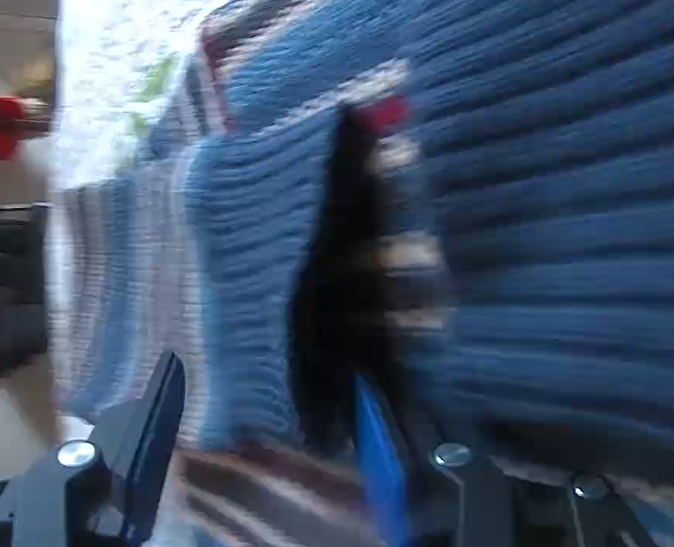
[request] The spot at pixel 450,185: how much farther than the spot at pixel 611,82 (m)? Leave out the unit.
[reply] 0.030
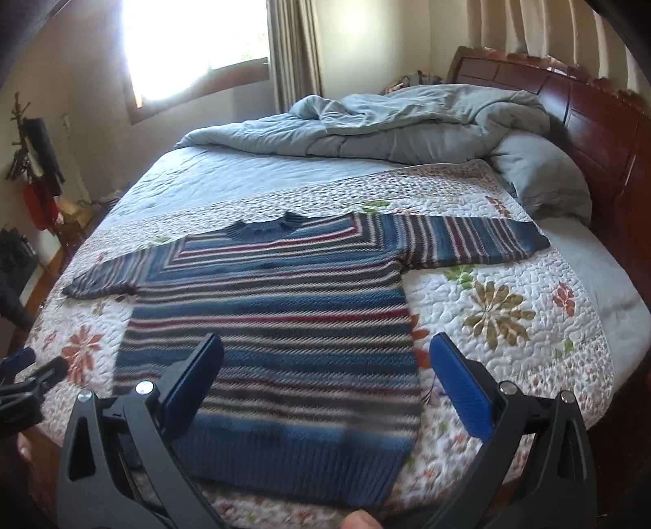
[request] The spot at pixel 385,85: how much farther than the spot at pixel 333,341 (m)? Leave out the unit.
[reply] 1.257
